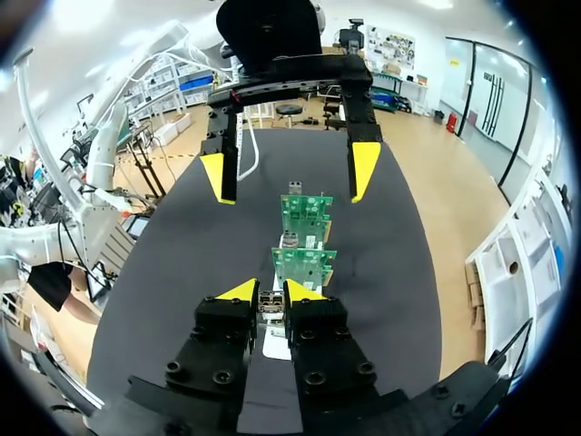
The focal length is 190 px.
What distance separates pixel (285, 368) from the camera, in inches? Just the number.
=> 8
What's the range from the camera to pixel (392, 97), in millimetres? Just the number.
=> 2776
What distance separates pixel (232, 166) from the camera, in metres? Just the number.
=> 0.14
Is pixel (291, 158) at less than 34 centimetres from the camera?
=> no
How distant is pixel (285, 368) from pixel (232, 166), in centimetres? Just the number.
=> 27
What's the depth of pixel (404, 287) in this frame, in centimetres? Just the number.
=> 27
